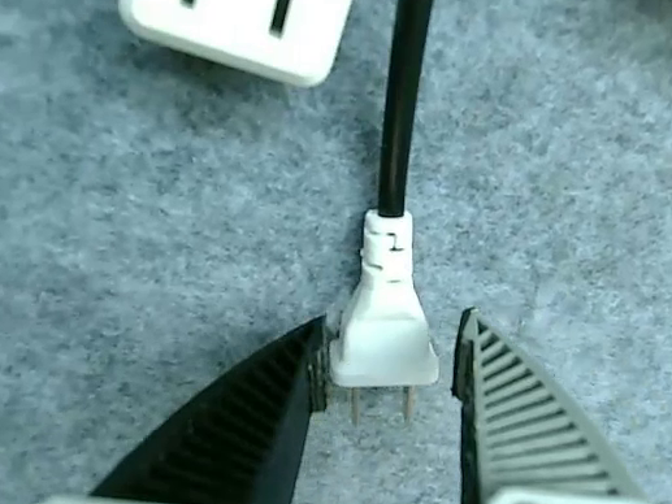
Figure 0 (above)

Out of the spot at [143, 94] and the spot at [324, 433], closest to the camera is the spot at [143, 94].
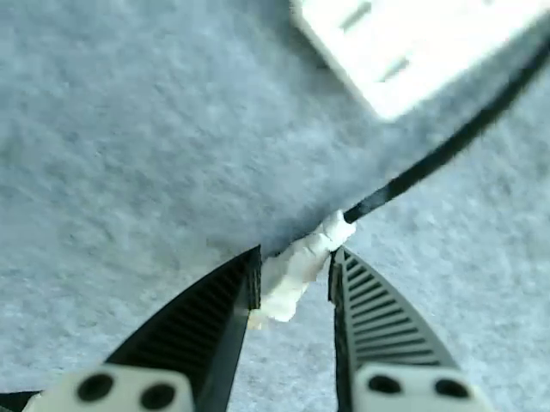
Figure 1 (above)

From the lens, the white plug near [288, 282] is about 5.3 inches away.
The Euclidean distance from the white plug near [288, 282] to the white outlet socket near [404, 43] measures 3.3 inches.
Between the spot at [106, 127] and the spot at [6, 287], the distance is 4.1 inches.
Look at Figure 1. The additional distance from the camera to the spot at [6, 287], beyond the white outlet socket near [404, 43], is 3.7 inches.
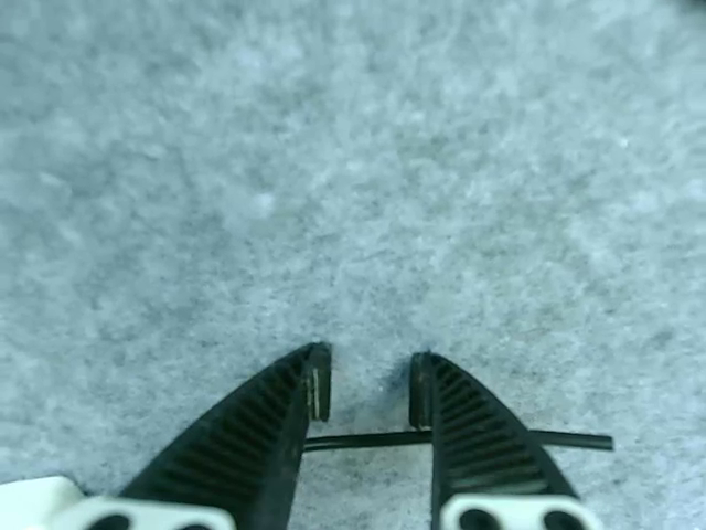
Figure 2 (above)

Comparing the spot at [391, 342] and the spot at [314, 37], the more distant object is the spot at [391, 342].
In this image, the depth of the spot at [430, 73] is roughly 3.4 inches.
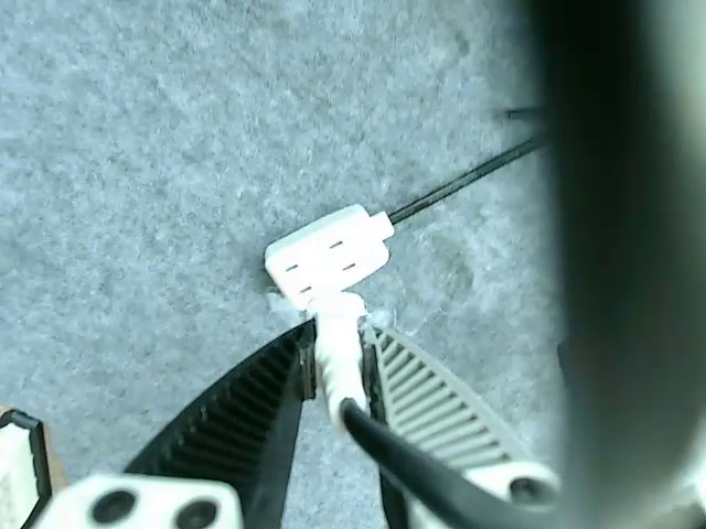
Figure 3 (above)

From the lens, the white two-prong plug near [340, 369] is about 4.5 inches away.
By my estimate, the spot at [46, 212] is 8.3 inches from the camera.
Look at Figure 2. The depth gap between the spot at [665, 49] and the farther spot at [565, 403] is 1.7 inches.
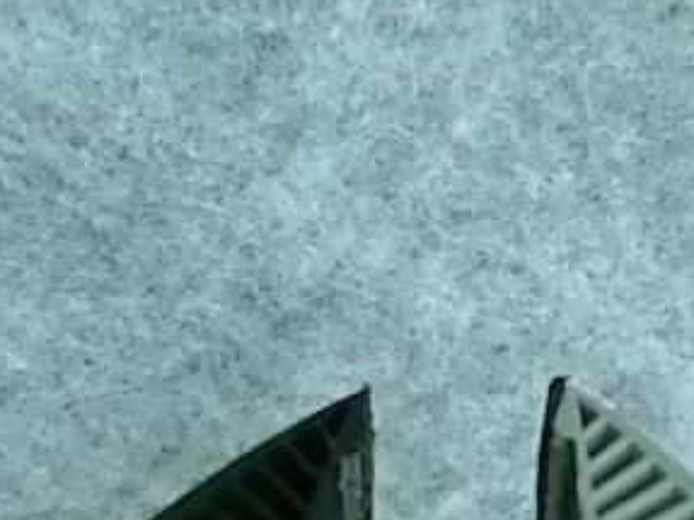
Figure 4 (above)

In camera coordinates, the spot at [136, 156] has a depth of 5.4 inches.
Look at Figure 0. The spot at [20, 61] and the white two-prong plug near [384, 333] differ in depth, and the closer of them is the spot at [20, 61].
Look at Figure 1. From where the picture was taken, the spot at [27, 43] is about 4.0 inches away.
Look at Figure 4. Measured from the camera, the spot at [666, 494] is 4.2 inches away.
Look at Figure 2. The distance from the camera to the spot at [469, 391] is 4.0 inches.
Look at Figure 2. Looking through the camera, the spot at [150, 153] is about 3.6 inches away.
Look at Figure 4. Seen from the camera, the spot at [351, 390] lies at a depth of 5.9 inches.
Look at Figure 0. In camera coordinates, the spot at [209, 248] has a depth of 4.8 inches.
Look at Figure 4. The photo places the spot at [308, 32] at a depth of 5.2 inches.
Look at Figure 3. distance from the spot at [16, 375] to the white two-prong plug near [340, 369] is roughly 7.9 inches
